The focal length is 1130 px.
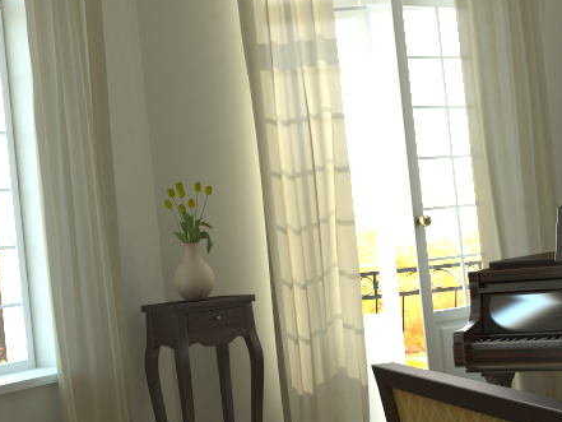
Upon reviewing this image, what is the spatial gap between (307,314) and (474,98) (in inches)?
60.0

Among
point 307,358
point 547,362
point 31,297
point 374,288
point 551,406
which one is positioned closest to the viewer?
point 551,406

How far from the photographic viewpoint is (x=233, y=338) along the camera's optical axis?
226 inches

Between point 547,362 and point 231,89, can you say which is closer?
point 547,362

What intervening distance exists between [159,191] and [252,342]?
985mm

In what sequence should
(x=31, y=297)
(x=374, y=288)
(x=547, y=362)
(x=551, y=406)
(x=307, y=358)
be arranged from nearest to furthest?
(x=551, y=406)
(x=547, y=362)
(x=31, y=297)
(x=307, y=358)
(x=374, y=288)

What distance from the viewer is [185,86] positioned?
20.3 feet

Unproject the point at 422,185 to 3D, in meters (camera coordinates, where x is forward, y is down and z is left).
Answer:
(6.56, -0.14, -0.79)

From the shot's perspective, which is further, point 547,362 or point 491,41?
point 491,41

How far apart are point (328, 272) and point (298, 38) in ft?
4.18

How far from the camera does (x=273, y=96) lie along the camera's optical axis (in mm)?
6110

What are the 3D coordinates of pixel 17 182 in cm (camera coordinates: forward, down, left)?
(563, -14, 133)

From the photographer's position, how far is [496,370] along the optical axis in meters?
4.99

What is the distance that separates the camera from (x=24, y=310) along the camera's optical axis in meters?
5.58

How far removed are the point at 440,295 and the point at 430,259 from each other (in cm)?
22

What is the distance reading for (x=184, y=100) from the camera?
6.19m

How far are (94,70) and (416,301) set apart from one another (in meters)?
9.04

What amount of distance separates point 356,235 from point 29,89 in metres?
1.92

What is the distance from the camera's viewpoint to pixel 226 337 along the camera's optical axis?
5.72m

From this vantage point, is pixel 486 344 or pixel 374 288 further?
pixel 374 288

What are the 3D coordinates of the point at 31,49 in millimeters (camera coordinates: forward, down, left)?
(5122, -746, 1146)

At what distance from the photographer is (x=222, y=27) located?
20.5ft

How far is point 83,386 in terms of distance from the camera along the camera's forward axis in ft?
17.3
